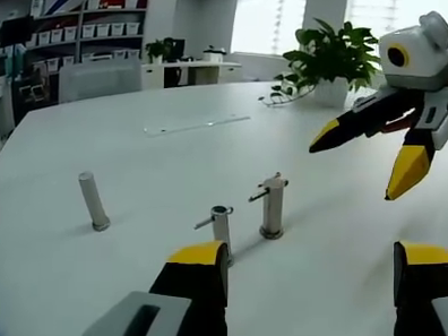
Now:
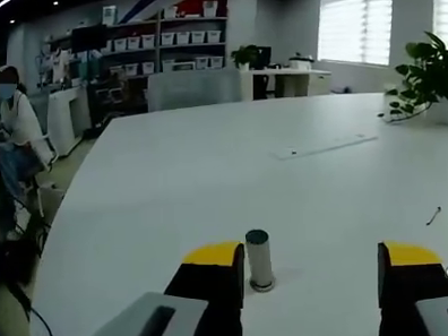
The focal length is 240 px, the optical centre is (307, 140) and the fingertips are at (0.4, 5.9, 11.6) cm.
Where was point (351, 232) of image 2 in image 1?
[193, 194]
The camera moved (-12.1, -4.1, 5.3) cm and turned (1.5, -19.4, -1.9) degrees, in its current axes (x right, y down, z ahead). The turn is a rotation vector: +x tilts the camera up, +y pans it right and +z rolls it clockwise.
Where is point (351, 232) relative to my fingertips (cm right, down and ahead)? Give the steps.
Same point in image 1: (193, 194)
Lens distortion: too large to triangulate
Estimated depth ≈ 28.0 cm
Right of the camera ≈ 5.5 cm
Down from the camera ≈ 11.5 cm
Offset = (right, down, depth) − fingertips = (5.5, 11.5, 28.0) − (0.4, 5.9, 11.6) = (5.1, 5.6, 16.4) cm
Would the fingertips close on that exact spot? no
